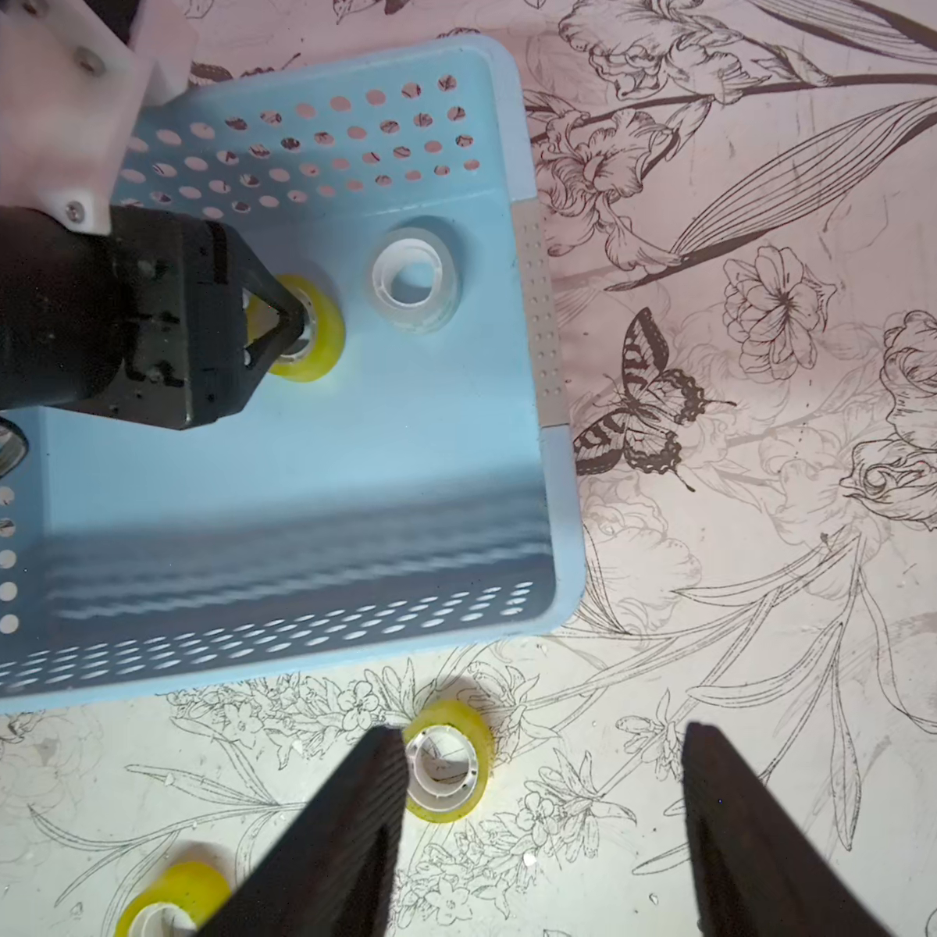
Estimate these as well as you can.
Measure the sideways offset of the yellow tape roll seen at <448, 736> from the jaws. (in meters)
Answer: Roughly 0.049 m to the left for the yellow tape roll seen at <448, 736>.
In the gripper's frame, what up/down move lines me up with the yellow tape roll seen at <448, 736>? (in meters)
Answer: For the arm to point straight at the yellow tape roll seen at <448, 736>, its up/down shift in the end effector's frame is 0.143 m down.
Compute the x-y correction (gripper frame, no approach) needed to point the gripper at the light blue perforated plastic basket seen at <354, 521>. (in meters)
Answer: The in-plane displacement from the gripper axis to the light blue perforated plastic basket seen at <354, 521> amounts to 0.099 m to the left and 0.059 m down.
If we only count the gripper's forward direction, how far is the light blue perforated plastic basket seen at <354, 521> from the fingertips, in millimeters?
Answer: Something like 166 mm.
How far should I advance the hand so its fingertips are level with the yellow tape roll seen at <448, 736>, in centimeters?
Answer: 11.4 cm forward.
